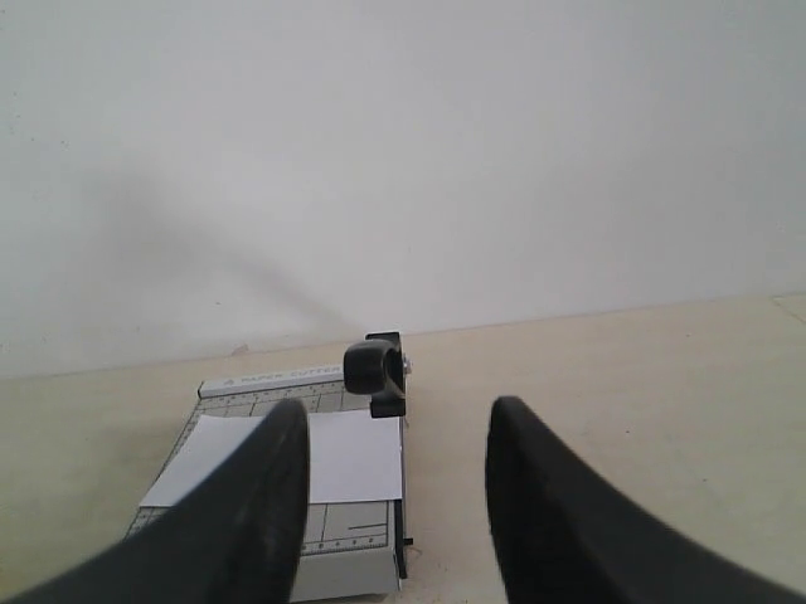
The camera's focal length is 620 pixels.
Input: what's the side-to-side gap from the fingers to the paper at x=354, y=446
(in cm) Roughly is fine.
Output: 3 left
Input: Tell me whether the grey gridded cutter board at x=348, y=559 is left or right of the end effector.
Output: left
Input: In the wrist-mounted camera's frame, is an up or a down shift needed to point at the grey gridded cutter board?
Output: down
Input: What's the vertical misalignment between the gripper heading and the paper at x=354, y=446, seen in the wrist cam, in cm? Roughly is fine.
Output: 21 down
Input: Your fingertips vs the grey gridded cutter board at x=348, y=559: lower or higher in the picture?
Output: higher
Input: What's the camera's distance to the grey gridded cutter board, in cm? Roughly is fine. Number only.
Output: 37
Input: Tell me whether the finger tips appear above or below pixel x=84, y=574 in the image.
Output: above
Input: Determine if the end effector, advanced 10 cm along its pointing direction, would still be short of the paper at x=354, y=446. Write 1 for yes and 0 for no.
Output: 1
